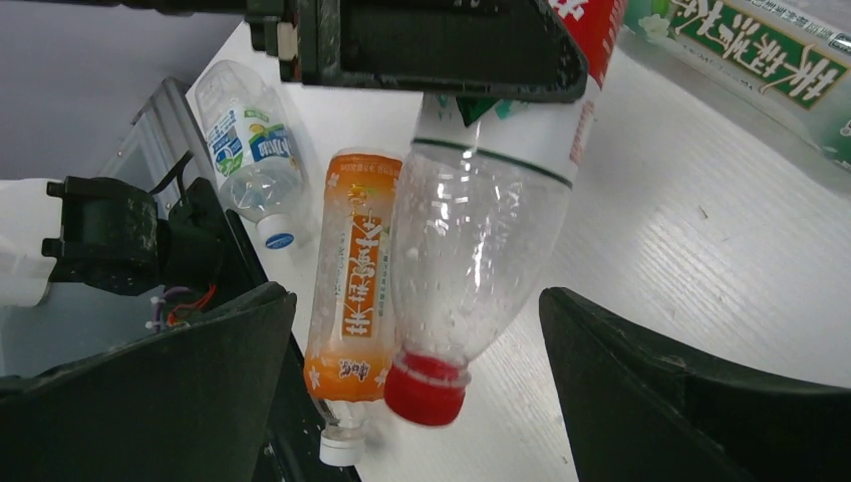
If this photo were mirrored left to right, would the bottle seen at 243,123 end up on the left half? No.
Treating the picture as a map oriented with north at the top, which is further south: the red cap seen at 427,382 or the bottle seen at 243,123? The red cap.
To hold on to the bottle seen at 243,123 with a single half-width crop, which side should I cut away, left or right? Right.
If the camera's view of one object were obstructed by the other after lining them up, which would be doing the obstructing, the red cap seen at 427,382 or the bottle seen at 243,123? The red cap.
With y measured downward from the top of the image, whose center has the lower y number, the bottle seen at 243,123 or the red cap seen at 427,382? The bottle.
